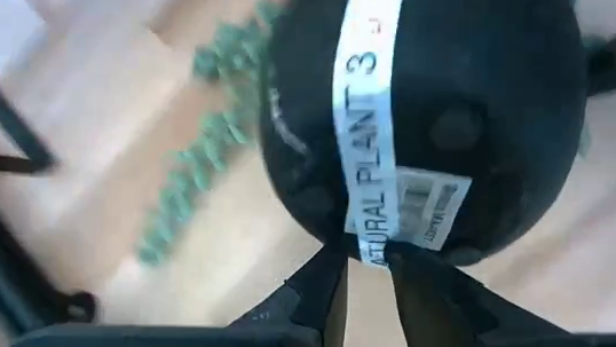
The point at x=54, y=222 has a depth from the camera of 21.1 cm.
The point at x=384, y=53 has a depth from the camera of 7.3 cm.
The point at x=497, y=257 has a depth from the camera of 16.0 cm.
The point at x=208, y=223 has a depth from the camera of 19.1 cm.
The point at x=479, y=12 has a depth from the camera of 7.7 cm.
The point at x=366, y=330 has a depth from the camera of 17.1 cm.
